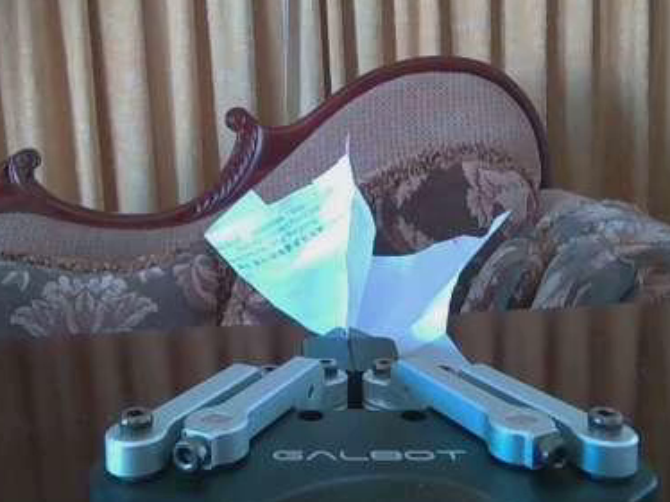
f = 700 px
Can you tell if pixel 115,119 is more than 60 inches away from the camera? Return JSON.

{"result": true}

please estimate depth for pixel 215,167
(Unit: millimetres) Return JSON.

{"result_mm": 2341}

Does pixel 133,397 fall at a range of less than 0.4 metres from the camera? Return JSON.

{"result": false}

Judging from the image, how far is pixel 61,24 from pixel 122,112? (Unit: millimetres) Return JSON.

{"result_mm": 344}

